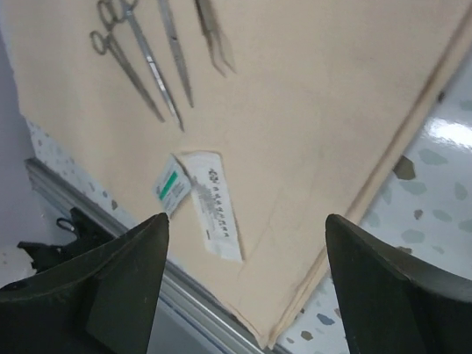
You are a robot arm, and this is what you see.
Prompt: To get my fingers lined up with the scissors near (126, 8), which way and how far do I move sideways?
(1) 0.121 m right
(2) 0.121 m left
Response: (2) 0.121 m left

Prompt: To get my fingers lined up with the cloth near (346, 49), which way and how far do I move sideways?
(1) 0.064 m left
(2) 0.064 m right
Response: (2) 0.064 m right

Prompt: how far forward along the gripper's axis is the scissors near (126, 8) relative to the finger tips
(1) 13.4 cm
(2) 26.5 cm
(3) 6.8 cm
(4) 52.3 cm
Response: (2) 26.5 cm

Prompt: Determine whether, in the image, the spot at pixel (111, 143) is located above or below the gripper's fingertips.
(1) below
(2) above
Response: (2) above

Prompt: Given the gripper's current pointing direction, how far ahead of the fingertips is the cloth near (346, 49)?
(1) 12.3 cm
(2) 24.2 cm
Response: (1) 12.3 cm

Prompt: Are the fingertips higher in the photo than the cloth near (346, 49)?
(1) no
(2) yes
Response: (1) no

